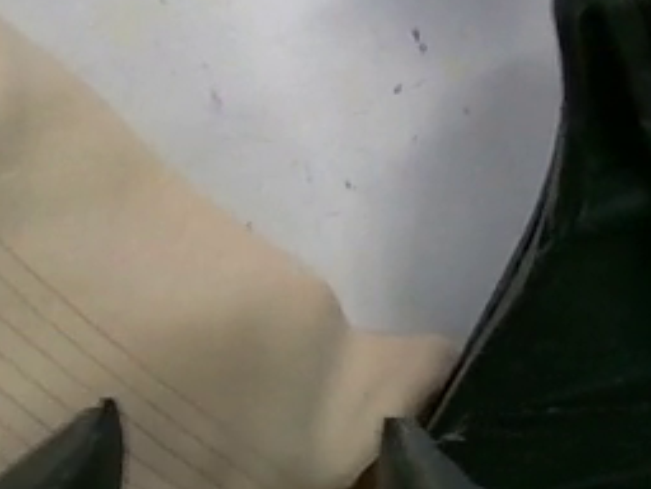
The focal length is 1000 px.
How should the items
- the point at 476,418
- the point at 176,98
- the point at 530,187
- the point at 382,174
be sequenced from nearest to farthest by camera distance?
1. the point at 476,418
2. the point at 176,98
3. the point at 382,174
4. the point at 530,187

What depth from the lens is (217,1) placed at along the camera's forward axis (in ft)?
0.776

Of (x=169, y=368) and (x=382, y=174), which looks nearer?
(x=169, y=368)

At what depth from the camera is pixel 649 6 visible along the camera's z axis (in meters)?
0.154

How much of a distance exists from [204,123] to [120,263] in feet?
0.137

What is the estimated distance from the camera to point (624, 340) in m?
0.184

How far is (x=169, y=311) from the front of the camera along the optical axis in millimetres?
206

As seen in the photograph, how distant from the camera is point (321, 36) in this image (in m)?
0.250

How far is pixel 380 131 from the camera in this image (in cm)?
25.3

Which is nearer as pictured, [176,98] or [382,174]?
[176,98]

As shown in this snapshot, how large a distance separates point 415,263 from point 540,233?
0.230 ft

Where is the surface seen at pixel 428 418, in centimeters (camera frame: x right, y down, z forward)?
(2.3, 4.0, 22.6)

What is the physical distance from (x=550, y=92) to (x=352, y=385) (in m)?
0.111

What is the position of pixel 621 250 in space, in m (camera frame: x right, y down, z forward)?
(0.052, 0.001, 0.177)

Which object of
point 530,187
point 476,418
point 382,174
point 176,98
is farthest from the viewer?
point 530,187

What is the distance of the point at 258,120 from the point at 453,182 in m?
0.057

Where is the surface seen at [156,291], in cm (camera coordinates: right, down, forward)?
(-3.5, 1.0, 20.6)

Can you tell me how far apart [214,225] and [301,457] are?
0.054m

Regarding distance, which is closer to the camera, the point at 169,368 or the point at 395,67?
the point at 169,368

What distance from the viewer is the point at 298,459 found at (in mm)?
215

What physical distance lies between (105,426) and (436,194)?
14.3 centimetres

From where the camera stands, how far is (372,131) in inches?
9.92

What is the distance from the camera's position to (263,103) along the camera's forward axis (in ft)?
0.779
